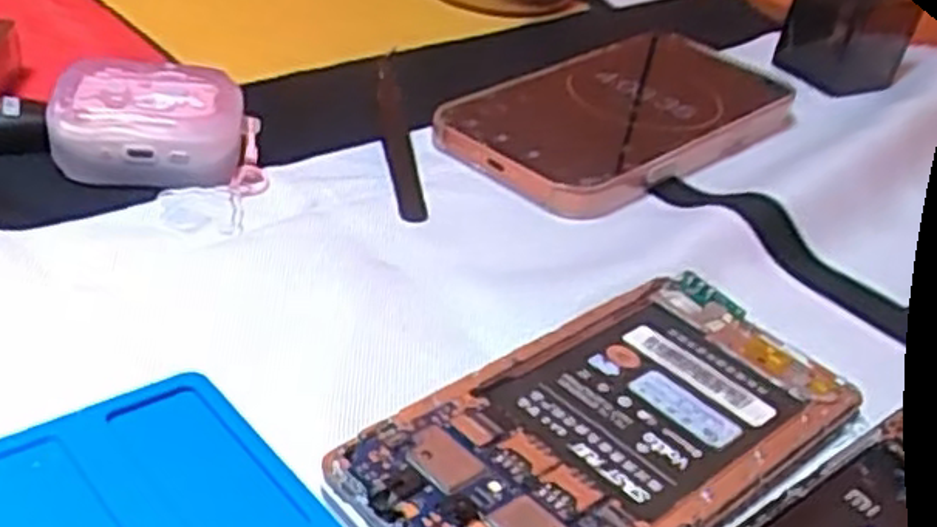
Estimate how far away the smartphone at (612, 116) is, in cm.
40.4
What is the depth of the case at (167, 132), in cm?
34.3
